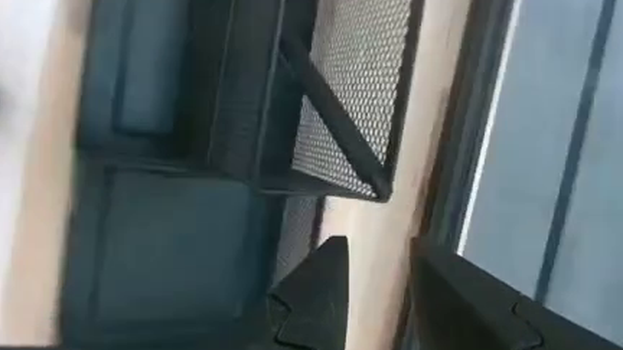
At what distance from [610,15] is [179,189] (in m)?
1.972

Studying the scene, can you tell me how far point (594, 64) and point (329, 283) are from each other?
1.976 meters

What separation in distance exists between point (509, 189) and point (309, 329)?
1678mm

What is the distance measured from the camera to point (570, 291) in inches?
72.35

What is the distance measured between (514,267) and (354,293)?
1563 millimetres

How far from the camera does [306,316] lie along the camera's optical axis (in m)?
0.068

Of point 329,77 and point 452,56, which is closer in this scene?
point 329,77

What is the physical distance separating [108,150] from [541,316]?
0.666 ft

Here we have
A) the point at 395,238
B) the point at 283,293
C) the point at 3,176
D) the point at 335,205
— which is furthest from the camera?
the point at 395,238

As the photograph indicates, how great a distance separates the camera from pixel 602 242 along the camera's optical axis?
6.152 ft

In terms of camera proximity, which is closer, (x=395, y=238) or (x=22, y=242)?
(x=22, y=242)

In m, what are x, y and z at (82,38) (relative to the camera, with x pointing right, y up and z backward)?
(-0.101, 0.061, -0.212)

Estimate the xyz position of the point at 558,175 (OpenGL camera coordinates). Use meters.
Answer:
(0.921, 0.000, -1.696)

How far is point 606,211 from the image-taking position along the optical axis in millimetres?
1855

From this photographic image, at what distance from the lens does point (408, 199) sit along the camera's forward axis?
1.006 ft

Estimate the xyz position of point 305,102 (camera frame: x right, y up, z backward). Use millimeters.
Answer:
(-3, 38, -248)

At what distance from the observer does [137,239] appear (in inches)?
9.18

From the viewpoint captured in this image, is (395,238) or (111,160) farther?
(395,238)

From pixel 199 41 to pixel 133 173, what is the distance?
0.071 m

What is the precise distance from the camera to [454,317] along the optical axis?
0.076 m

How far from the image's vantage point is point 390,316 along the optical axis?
315 mm

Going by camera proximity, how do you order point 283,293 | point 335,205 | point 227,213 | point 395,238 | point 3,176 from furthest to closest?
point 395,238, point 335,205, point 227,213, point 3,176, point 283,293

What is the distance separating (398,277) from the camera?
1.030 ft
